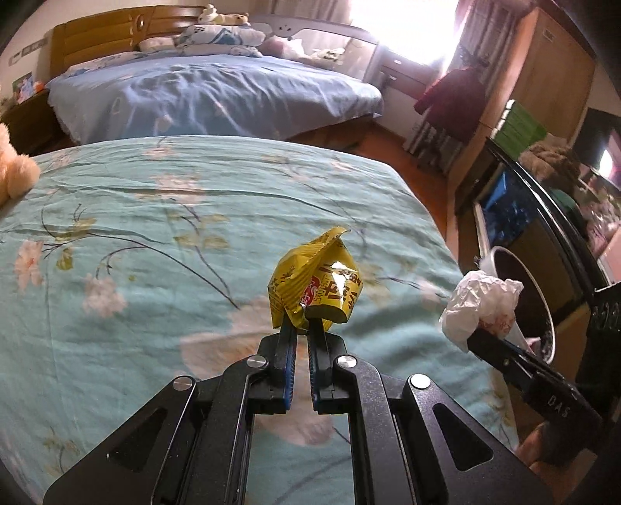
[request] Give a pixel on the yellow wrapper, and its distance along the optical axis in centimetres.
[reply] column 316, row 283, 10.2 cm
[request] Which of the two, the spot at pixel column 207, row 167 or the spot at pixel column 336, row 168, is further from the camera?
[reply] That's the spot at pixel column 336, row 168.
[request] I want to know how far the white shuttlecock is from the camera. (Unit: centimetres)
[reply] I'd need a view that shows the white shuttlecock, and this one doesn't.
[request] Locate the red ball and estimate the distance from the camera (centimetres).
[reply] This image doesn't seem to have a red ball in it.
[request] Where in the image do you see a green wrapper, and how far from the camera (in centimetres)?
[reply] The camera can't see the green wrapper from here.
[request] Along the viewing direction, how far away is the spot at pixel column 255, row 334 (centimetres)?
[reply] Somewhere near 15.4 cm.
